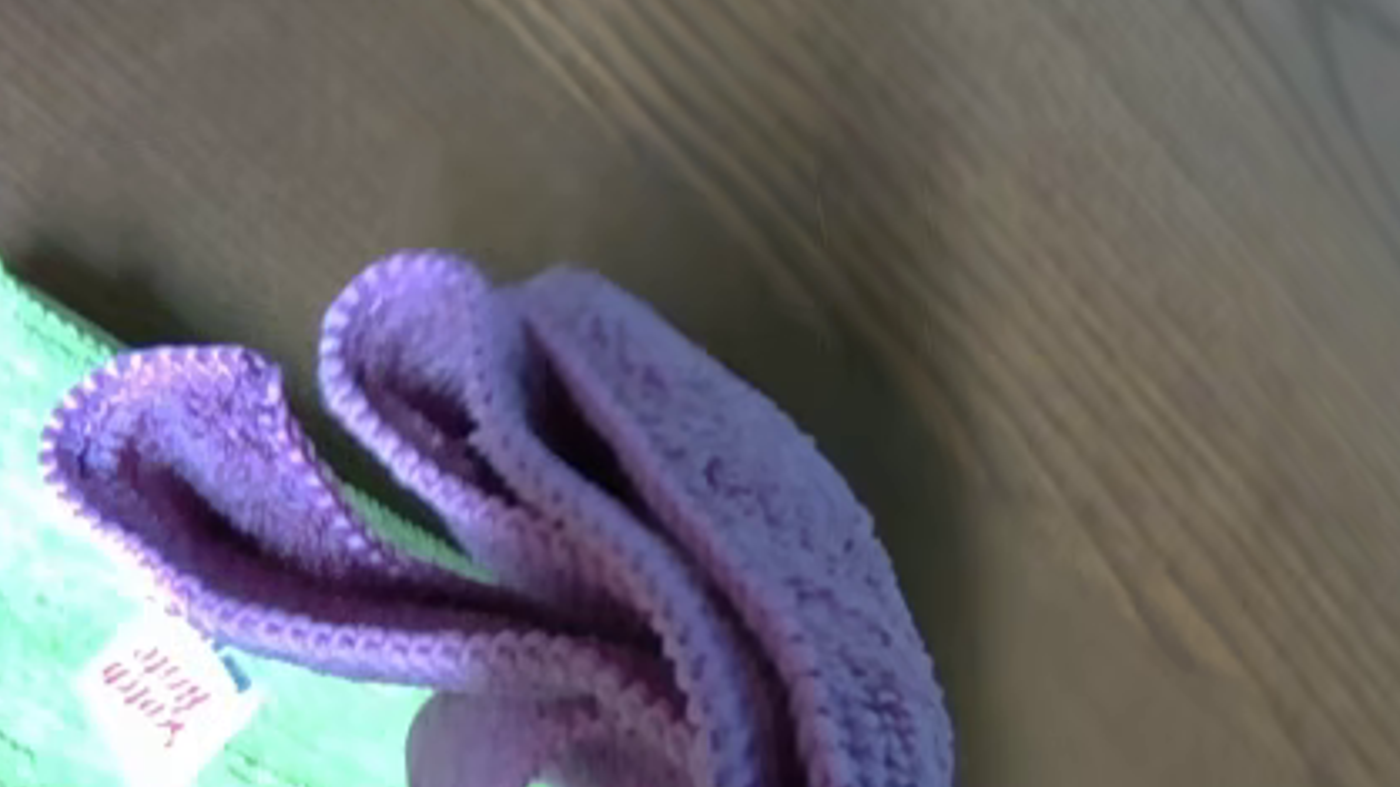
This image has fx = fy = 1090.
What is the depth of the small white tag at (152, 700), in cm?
18.8
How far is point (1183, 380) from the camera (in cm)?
36.5
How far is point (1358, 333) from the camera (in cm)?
40.5
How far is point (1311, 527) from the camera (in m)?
0.385
